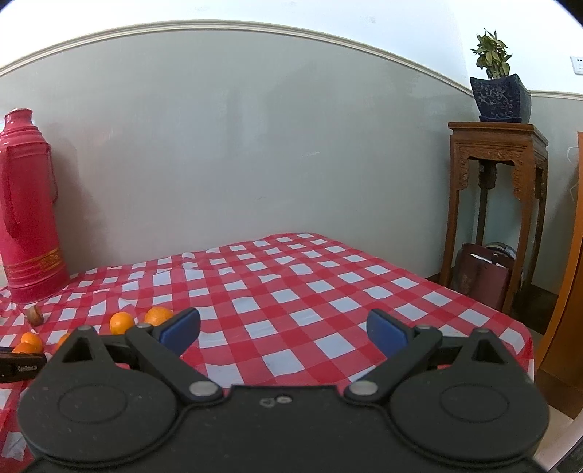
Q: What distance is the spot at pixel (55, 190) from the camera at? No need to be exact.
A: 42 centimeters
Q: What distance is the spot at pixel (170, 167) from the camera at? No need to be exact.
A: 53 centimeters
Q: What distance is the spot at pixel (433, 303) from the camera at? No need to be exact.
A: 31 centimeters
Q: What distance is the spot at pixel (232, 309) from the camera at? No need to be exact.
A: 34 centimeters
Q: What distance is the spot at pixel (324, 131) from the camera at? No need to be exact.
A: 66 centimeters
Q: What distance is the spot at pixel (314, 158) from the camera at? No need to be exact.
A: 66 centimeters
